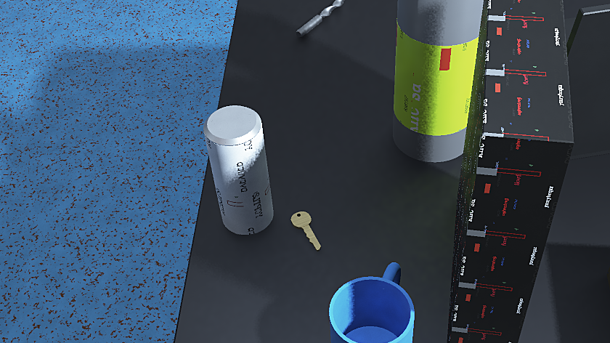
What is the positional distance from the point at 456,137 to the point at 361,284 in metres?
0.242

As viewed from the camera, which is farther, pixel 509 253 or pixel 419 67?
pixel 419 67

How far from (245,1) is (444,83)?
16.41 inches

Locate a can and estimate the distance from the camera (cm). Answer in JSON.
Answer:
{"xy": [240, 168], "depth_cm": 68.2}

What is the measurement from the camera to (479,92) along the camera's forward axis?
0.515 m

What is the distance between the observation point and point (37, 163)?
2.040m

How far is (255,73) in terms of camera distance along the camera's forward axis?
93.6 cm

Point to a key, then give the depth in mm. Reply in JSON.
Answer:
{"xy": [304, 225], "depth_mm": 755}

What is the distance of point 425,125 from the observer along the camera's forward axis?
77.6cm

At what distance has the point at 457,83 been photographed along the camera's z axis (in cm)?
73.4

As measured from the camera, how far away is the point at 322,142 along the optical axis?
843mm

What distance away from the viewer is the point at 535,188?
1.495ft

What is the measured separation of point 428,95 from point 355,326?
9.54 inches

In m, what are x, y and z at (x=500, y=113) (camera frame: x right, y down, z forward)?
(0.116, -0.034, 0.444)

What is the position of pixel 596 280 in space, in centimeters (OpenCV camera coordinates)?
(27.1, 10.1, 69.4)

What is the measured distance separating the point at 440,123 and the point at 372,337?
0.239m

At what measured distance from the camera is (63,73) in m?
2.314

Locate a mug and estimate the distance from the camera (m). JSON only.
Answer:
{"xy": [372, 317], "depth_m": 0.659}

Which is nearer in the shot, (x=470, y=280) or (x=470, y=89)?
(x=470, y=280)

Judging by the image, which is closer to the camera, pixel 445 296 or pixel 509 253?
pixel 509 253
